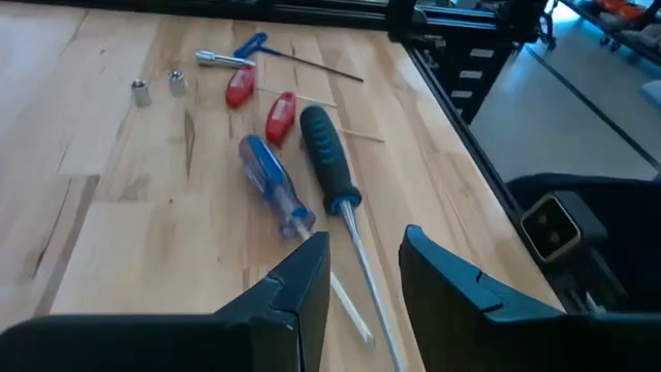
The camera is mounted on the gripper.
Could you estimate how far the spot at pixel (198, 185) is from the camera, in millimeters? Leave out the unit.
288
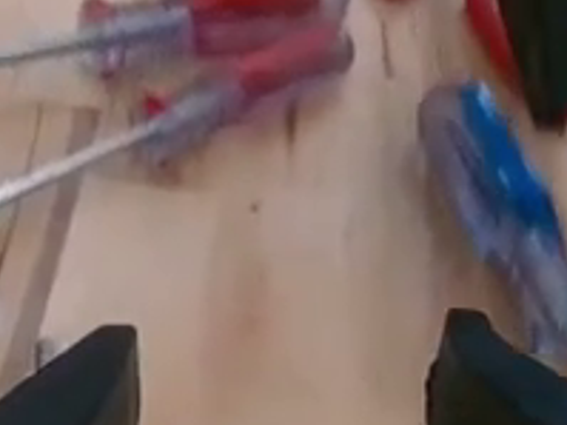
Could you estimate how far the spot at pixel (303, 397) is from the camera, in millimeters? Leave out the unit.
275
